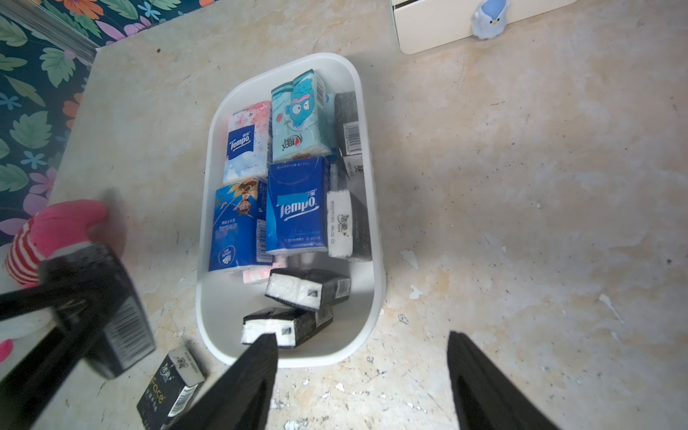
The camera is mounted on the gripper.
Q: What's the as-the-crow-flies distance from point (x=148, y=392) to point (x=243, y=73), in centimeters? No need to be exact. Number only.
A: 38
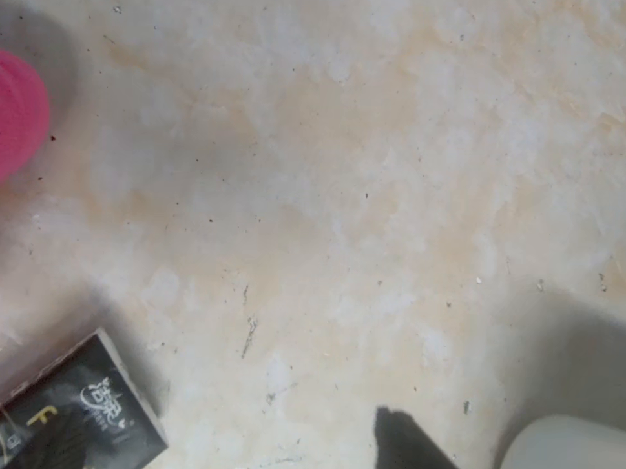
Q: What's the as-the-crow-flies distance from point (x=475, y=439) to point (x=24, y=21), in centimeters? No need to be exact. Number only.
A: 29
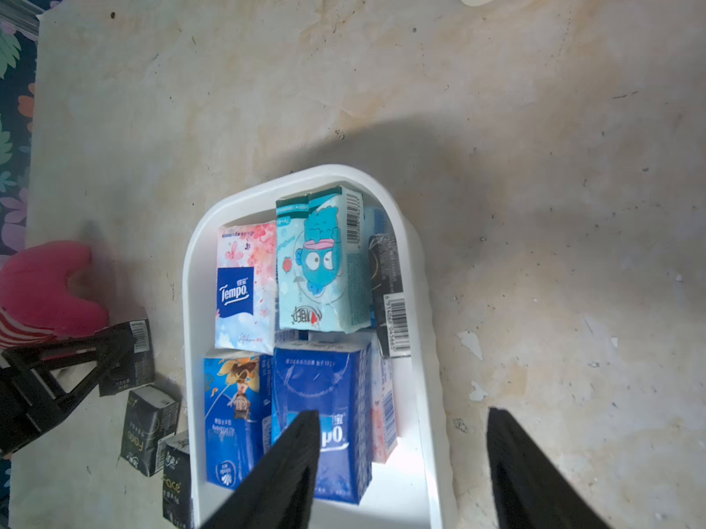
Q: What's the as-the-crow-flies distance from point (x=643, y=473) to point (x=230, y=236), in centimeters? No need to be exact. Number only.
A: 26
